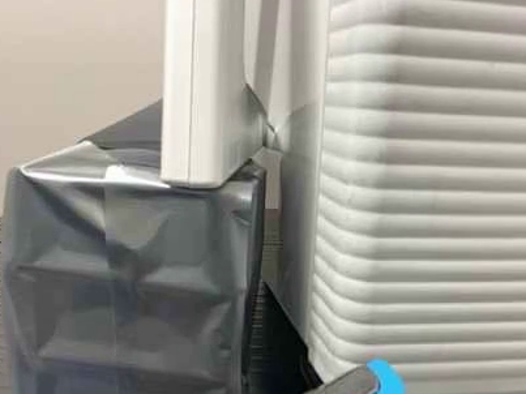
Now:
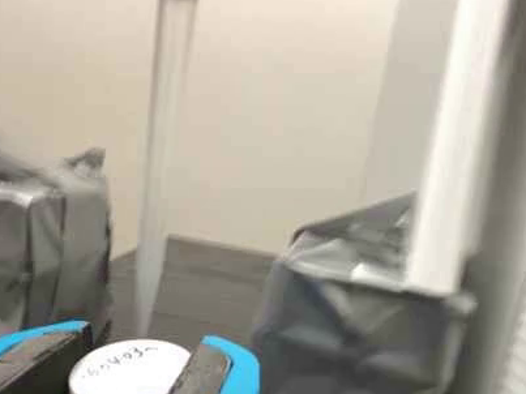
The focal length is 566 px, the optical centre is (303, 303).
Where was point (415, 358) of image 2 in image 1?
[201, 268]
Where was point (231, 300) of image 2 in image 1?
hidden
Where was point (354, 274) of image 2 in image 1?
[106, 179]
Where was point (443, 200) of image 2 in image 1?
[185, 68]
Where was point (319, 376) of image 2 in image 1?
[96, 308]
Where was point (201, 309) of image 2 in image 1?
hidden
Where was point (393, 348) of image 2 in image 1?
[173, 262]
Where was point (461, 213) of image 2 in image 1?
[208, 81]
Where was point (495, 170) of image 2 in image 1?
[290, 46]
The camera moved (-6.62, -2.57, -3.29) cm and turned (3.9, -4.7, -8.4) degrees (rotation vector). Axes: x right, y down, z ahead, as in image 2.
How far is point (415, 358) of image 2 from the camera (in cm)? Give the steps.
Match in image 1: (201, 268)
Lens distortion: small
Without the rotation = (201, 268) rotated by (-3.9, 4.7, 8.4) degrees = (252, 296)
Parallax in x = 252 - 415 = -163 px
Pixels from centre = 252 - 303 = -51 px
Depth = (focal length · move right - pixels from centre · move ahead) / parallax = (566 · (-6.62) - (-51) · (-3.29)) / (-163) = (-3746.92 - 167.79) / (-163) = -3914.71 / (-163) = 24.0 cm
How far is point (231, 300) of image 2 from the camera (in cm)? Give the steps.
Match in image 1: hidden, so can't triangulate
Estimated depth ≈ 55.1 cm
